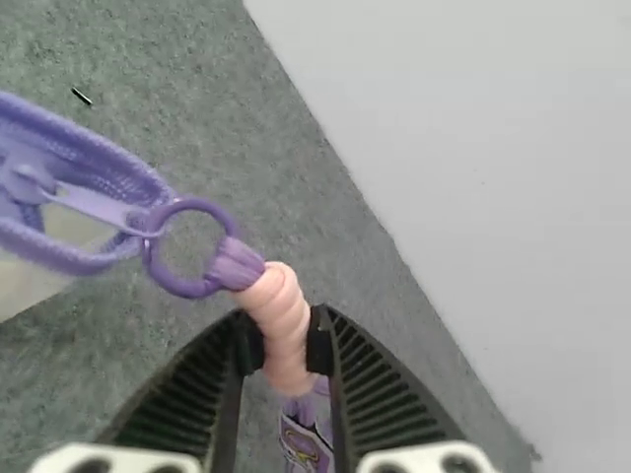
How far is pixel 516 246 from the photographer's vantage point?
1.591 ft

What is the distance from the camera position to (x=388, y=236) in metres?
0.529

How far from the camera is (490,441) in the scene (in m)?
0.547

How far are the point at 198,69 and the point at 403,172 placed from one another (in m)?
0.241

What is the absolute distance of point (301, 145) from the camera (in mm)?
471

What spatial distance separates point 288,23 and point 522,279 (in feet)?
1.237

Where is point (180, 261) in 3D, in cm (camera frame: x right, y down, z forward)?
(-9.7, 2.1, 33.5)

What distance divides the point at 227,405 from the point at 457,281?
1.606 feet

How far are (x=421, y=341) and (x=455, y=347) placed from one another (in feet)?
0.229

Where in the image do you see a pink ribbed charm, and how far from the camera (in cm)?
[281, 330], 12.7 cm

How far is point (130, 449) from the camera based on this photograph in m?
0.076

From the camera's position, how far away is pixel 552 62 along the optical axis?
387 millimetres

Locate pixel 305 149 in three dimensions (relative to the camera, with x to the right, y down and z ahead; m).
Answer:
(-0.006, -0.089, 0.473)

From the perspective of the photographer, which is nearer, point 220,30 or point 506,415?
point 220,30

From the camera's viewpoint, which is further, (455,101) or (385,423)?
(455,101)

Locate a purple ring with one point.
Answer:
(187, 248)

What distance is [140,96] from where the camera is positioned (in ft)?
1.173

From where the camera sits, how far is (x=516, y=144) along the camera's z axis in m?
0.433

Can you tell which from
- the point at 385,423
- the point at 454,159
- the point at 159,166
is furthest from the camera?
the point at 454,159
